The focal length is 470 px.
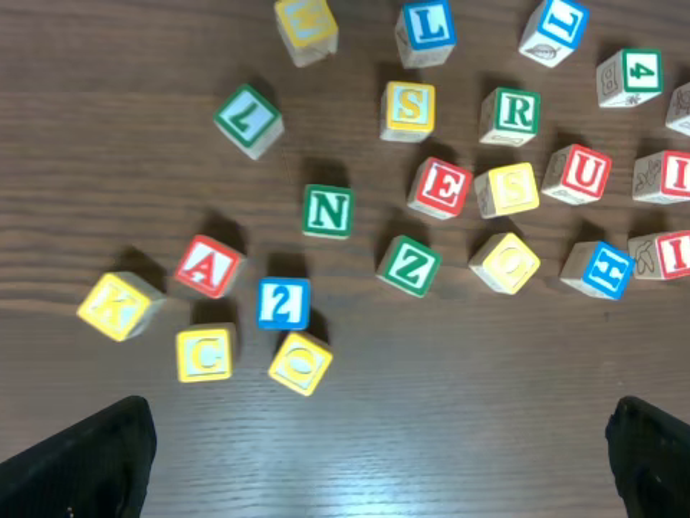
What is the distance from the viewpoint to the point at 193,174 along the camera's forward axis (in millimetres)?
313

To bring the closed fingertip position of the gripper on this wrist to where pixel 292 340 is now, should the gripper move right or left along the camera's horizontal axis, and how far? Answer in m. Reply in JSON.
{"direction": "left", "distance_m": 0.037}

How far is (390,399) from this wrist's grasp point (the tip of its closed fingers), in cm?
23.5

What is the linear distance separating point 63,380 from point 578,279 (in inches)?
13.42

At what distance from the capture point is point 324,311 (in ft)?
1.042

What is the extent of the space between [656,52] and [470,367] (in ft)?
0.825

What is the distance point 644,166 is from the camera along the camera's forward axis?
320mm

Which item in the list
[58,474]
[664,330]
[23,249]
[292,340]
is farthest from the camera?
[664,330]

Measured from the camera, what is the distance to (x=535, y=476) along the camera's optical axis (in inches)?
12.83

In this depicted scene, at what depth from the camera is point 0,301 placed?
0.305 m

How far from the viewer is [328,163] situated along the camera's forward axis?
0.318 metres

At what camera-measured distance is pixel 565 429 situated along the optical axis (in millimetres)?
328

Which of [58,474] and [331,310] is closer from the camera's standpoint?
[58,474]

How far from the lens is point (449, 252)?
323 millimetres

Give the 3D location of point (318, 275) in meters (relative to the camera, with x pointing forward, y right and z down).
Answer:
(0.317, -0.017, 0.011)

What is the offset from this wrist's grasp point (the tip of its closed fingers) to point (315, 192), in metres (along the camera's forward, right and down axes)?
(0.192, -0.023, -0.075)

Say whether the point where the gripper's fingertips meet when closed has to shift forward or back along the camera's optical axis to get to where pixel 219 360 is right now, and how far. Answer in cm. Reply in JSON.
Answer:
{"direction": "forward", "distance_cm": 18.8}

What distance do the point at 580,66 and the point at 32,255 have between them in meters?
0.396

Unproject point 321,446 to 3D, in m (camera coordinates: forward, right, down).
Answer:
(0.317, -0.016, 0.127)

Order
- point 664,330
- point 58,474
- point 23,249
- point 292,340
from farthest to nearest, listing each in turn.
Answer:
point 664,330, point 23,249, point 292,340, point 58,474

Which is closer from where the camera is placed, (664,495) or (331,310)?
(664,495)

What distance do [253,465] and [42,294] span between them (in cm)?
17.4

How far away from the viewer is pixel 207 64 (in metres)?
0.314

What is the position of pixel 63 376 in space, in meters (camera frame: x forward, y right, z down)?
(0.307, -0.178, 0.074)

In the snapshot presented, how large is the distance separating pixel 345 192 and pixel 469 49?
0.143 m

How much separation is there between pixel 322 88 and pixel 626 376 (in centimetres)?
30.2

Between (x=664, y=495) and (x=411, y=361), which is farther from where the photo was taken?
(x=411, y=361)
